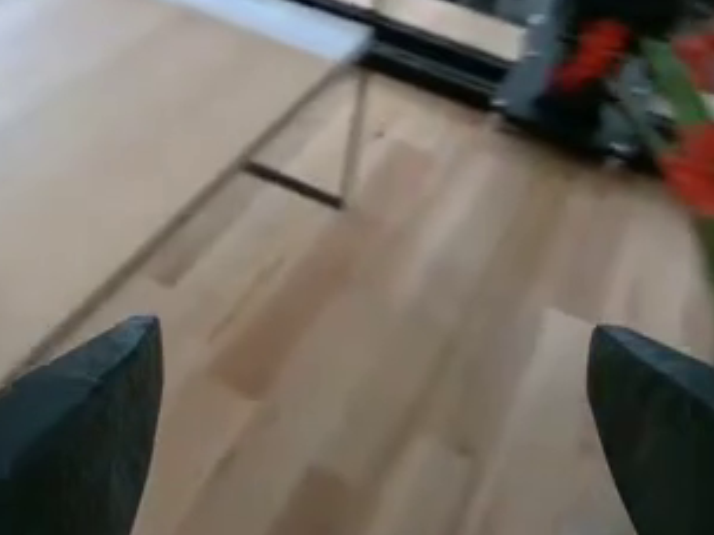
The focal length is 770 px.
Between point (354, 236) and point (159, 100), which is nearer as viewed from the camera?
point (159, 100)

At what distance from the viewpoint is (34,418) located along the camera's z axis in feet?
0.24

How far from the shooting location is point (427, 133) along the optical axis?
672 mm

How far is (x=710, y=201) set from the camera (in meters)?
0.23

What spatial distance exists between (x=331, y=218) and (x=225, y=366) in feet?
0.52

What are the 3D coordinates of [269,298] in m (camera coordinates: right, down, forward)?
(-0.058, 0.020, 0.506)

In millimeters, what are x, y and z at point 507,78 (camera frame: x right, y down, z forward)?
(142, -179, 721)

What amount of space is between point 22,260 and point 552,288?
37.6 cm

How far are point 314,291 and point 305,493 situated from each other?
5.81 inches

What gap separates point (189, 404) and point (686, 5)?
463 millimetres

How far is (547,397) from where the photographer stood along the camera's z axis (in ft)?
1.59

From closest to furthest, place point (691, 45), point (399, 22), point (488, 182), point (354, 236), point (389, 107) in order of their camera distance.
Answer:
point (691, 45) < point (354, 236) < point (488, 182) < point (389, 107) < point (399, 22)

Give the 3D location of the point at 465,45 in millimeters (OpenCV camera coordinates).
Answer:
(108, -222, 760)

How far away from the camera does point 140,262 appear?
320 mm

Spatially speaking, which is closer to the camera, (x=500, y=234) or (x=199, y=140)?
(x=199, y=140)

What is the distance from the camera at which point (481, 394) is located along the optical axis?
0.48 m

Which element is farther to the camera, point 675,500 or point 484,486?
point 484,486

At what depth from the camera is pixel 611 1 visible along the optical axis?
1.931 feet

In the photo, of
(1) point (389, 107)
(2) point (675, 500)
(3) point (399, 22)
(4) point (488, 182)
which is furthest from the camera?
(3) point (399, 22)

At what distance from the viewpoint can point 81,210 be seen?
324mm

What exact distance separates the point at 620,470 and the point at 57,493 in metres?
0.07

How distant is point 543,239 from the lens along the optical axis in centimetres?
59.3

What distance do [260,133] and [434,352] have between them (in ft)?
0.63
